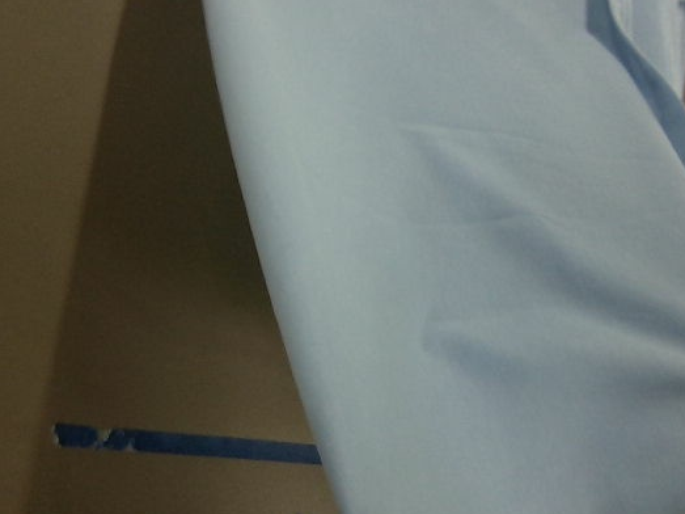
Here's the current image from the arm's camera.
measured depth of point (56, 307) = 0.283 metres.
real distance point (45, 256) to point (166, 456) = 0.113 metres.
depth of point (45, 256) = 0.283 metres.
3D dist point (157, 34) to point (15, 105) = 0.080 metres.
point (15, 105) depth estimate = 0.284 metres.
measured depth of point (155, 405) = 0.298 metres.
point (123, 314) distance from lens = 0.295 metres.
